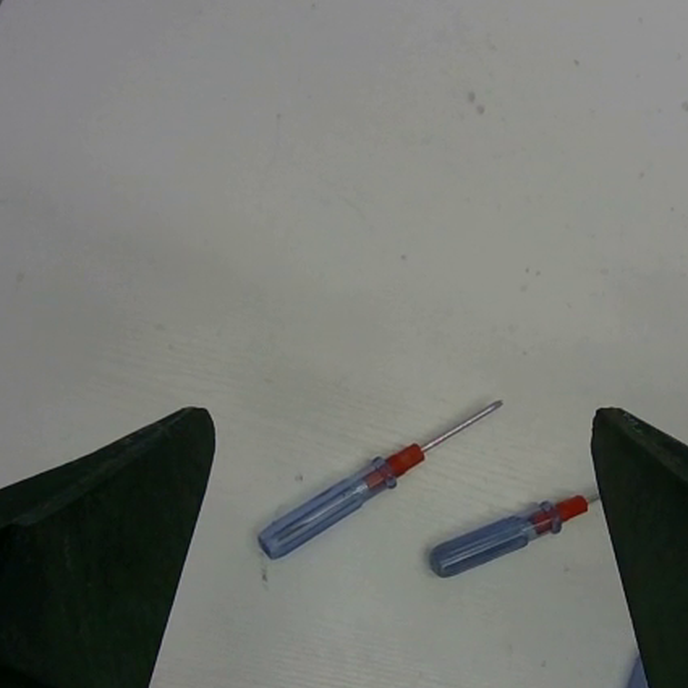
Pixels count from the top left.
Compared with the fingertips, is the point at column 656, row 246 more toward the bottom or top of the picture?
The point at column 656, row 246 is nearer the top of the picture than the fingertips.
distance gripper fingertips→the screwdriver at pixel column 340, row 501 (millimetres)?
Distance is 212 mm.
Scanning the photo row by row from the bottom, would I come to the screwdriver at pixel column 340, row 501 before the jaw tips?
Yes.
